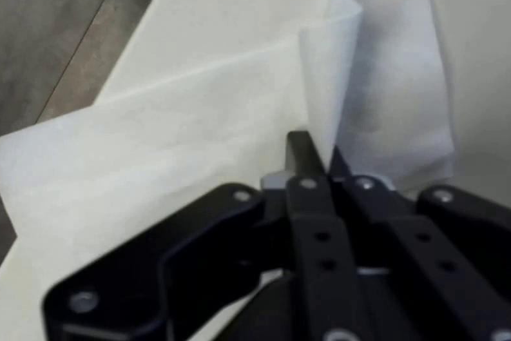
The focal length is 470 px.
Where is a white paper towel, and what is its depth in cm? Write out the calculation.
Pixel: (104, 167)
Opposite edges: (1, 195), (439, 58)
Size in the image = √((439 − 1)² + (195 − 58)²) = 459 px
Real size ≈ 16.9 cm
Distance = focal length × real size / size in the image = 470 × 16.9 / 459 = 17.3 cm
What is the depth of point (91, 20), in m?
1.137
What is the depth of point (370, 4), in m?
0.165
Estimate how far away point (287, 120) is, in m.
0.175
